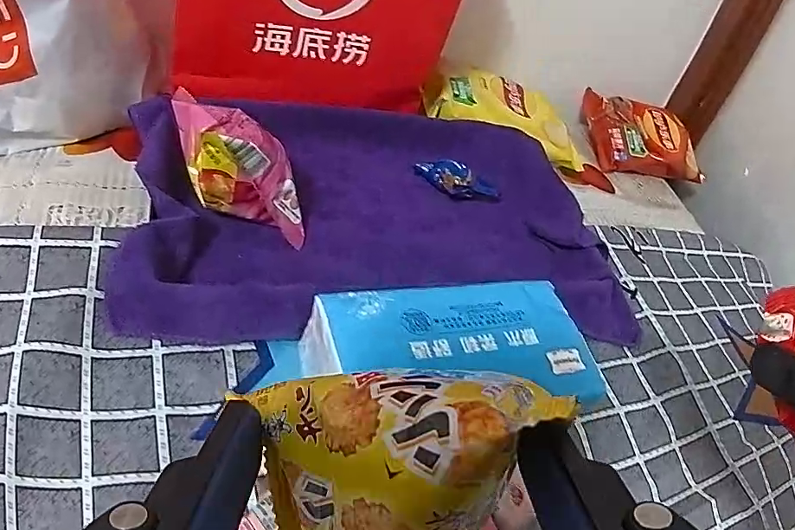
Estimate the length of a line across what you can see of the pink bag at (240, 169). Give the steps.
Physical span ≈ 6.4 cm
Opposite edges: (191, 182), (287, 158)
Span in pixels = √((287 - 191)² + (182 - 158)²) = 99 px
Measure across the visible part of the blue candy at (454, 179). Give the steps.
Physical span ≈ 7.1 cm
Opposite edges: (423, 162), (494, 201)
Span in pixels = √((494 - 423)² + (201 - 162)²) = 81 px
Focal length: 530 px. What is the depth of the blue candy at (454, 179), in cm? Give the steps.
Distance from the camera = focal length × physical span / span in pixels = 530 × 7.1 / 81 = 46.5 cm
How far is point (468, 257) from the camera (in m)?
0.402
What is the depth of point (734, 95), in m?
0.624
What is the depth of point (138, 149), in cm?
39.5
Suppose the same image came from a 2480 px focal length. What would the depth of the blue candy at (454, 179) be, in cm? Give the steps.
Distance from the camera = focal length × physical span / span in pixels = 2480 × 7.1 / 81 = 217.4 cm
